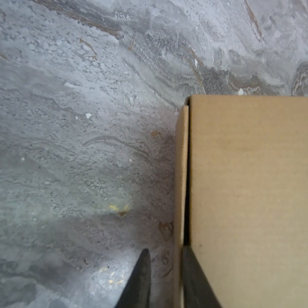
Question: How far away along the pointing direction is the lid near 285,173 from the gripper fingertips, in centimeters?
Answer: 2.1

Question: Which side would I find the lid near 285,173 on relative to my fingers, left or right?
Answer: right

